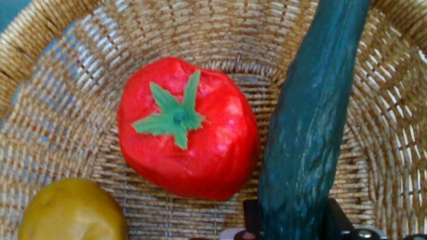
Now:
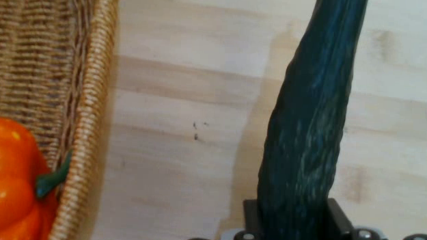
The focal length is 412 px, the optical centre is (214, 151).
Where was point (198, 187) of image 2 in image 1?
out of view
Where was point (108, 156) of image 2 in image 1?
out of view
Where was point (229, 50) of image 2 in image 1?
out of view
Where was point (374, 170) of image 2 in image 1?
out of view
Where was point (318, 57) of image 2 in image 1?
moved
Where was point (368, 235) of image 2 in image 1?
on the gripper
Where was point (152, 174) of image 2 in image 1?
out of view
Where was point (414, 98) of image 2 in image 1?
out of view
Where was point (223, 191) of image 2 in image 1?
out of view
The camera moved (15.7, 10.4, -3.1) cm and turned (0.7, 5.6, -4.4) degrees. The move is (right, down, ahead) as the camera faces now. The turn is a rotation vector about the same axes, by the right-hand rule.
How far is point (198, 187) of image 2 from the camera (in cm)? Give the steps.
Same point in image 1: out of view, so can't triangulate
Depth ≈ 25.9 cm
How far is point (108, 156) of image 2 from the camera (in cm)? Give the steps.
Same point in image 1: out of view, so can't triangulate
Depth ≈ 26.6 cm
